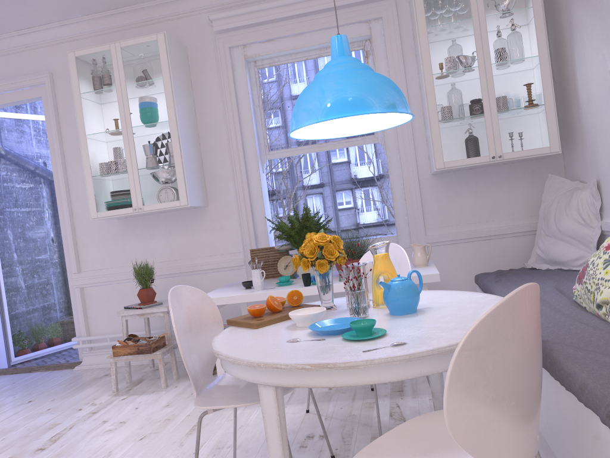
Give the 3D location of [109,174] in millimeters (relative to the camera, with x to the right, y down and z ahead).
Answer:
(-1494, -417, 4045)

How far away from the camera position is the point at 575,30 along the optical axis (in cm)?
329

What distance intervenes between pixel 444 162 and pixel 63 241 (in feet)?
10.8

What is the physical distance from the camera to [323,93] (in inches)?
84.8

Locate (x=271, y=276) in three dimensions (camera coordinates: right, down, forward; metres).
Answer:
(-0.25, 0.35, 3.95)

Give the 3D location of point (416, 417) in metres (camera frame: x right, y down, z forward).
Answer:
(0.31, 0.53, 1.48)

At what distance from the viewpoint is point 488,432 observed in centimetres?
103

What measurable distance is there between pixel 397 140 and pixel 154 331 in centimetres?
252

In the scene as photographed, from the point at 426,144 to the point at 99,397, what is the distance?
9.76ft

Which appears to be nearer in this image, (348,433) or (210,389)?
(210,389)

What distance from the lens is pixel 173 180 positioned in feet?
13.0

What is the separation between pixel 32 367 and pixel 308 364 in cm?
410

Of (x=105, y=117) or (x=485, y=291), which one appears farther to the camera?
(x=105, y=117)

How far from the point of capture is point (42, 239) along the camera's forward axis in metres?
5.36

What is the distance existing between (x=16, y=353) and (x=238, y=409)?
3.12 meters

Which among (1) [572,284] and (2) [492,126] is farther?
(2) [492,126]

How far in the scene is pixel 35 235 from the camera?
209 inches

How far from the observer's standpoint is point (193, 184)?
4.09 m

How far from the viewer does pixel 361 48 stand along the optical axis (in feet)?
13.8

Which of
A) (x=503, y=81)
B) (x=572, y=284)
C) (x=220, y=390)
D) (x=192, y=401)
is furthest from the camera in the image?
(x=503, y=81)

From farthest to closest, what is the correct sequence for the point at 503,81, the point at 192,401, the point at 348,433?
the point at 503,81 → the point at 192,401 → the point at 348,433

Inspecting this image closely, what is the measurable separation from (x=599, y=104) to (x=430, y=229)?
4.65 feet

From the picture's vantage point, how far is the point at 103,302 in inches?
179
